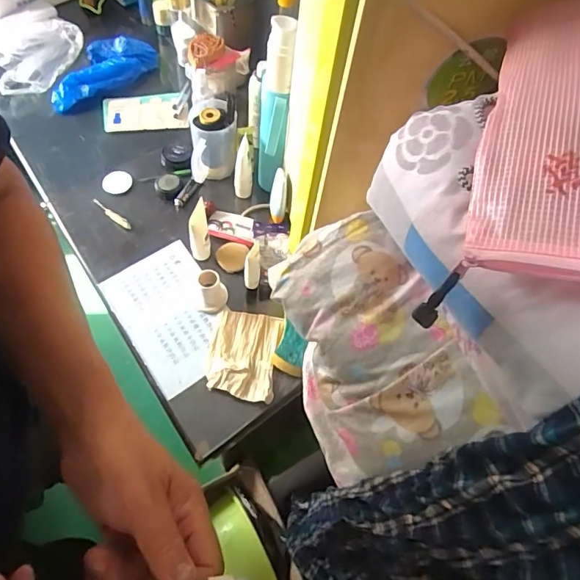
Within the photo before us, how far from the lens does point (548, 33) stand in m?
0.30

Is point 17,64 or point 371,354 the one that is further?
point 17,64

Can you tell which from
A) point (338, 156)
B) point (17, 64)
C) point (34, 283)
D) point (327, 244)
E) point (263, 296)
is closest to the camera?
point (34, 283)

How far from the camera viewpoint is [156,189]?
791mm

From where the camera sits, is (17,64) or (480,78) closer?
(480,78)

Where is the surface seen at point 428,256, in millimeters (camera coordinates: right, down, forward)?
(86, -22, 300)

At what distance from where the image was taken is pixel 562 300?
0.775 feet

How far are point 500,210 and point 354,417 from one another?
9.42 inches

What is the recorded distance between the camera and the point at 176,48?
38.22 inches

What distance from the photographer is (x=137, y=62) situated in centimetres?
92.9

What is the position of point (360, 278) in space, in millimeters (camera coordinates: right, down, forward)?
(63, -12, 431)

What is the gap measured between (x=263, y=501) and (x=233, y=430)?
0.57 meters

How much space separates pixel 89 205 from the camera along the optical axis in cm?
78.1

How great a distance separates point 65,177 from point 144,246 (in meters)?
0.23

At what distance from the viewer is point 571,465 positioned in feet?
0.80

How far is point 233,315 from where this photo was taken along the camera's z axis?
0.70 metres

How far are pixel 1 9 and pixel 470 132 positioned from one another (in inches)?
47.00

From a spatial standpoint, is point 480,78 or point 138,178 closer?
point 480,78

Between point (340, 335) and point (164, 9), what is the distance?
0.92m

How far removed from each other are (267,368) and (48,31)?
868 millimetres

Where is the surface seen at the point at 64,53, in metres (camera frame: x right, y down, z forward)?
(-0.492, -0.513, 0.932)

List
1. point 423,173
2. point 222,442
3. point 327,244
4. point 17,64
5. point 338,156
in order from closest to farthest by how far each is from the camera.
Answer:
point 423,173, point 327,244, point 338,156, point 222,442, point 17,64

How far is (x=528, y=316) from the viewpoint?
24.8cm
